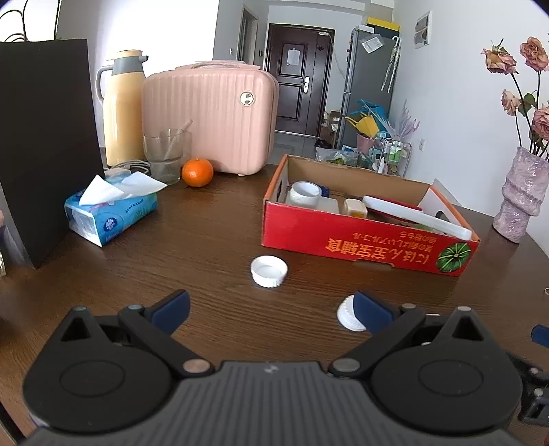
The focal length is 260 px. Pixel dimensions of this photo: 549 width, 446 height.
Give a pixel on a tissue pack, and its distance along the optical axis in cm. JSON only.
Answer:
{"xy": [110, 213], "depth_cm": 32.0}

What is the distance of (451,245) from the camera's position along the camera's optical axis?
306 millimetres

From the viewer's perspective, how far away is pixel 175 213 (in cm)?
41.6

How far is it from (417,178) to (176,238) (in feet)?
6.13

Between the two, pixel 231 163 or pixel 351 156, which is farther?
pixel 351 156

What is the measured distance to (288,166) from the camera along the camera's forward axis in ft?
1.73

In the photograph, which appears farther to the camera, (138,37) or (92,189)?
(138,37)

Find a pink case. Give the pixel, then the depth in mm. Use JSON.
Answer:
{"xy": [209, 117], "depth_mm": 494}

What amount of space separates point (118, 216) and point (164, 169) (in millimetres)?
191

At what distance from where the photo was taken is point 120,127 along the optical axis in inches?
21.23

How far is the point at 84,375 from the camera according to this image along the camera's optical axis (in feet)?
0.15

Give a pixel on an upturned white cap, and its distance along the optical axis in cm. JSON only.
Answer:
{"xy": [268, 271], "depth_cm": 30.6}

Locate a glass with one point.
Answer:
(167, 154)

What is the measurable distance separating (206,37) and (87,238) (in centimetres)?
278.6

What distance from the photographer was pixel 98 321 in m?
0.08

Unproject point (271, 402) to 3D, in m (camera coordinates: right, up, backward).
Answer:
(0.000, -0.038, -0.047)

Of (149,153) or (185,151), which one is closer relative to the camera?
(149,153)

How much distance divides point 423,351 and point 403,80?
9.666 feet

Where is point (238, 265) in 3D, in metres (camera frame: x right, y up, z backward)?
(-0.043, -0.047, -0.328)

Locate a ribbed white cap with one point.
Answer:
(347, 314)

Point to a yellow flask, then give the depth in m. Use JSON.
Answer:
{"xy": [122, 106], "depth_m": 0.514}

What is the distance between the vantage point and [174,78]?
1.486 ft

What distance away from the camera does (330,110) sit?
14.140 feet
